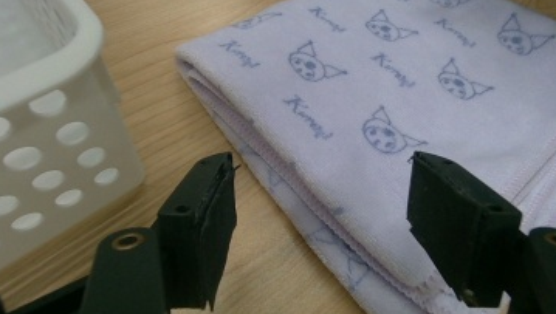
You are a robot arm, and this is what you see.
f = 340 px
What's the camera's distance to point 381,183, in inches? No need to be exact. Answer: Its depth is about 5 in.
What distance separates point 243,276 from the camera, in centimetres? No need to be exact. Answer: Estimated at 14 cm.
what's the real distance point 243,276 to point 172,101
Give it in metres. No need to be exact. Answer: My estimate is 0.10 m.
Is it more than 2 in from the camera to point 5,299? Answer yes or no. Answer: yes
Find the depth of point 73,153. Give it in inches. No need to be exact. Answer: It's 5 in away.
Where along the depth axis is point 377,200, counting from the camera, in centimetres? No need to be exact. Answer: Point 377,200 sits about 13 cm away.
